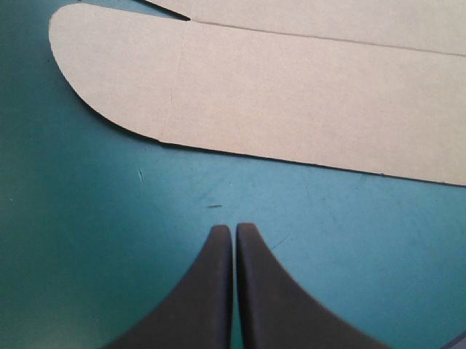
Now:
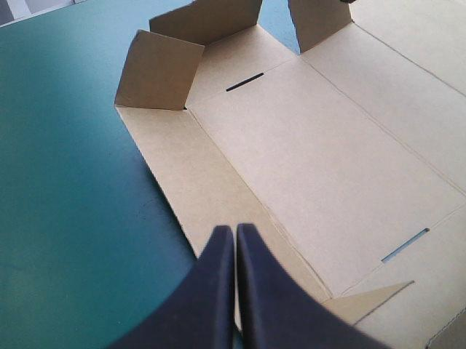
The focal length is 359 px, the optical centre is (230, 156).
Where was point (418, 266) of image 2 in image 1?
[432, 133]
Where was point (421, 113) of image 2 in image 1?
out of view
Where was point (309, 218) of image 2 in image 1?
[292, 68]
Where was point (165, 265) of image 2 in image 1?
[82, 125]
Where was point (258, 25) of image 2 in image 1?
out of view
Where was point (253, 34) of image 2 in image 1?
out of view
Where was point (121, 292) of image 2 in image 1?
[15, 160]
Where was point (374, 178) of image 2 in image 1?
[386, 17]
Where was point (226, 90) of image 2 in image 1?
out of view
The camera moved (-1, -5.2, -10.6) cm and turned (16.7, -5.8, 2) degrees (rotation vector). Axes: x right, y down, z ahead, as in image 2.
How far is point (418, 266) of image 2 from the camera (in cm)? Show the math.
Same point in image 1: (432, 133)
Lens distortion: small
With the camera's turn undone = (432, 133) rotated by (-16.7, 5.8, -2) degrees = (489, 233)
Shift in x = 489 - 418 = 71 px
Pixels from centre = 489 - 230 = 259 px
Depth = (focal length × move right - pixels from centre × move ahead) / shift = (359 × (-1) - 259 × (-10.6)) / 71 = (-359 - (-2745.4)) / 71 = 2386.4 / 71 = 33.6 cm
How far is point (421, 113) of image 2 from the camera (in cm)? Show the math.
Same point in image 1: out of view, so can't triangulate
Depth ≈ 44.0 cm
